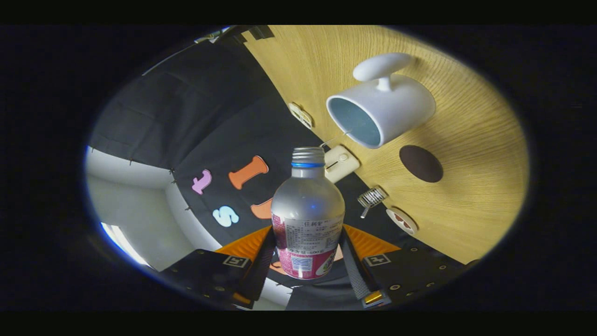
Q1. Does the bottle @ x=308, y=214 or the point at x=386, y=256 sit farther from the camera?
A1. bottle @ x=308, y=214

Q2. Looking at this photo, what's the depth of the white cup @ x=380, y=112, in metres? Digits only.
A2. 0.082

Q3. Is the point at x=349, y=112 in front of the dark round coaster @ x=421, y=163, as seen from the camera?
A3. Yes

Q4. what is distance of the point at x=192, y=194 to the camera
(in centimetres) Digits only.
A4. 96.5

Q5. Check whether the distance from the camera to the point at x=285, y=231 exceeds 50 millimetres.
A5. Yes

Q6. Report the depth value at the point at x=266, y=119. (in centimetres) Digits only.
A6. 88.1

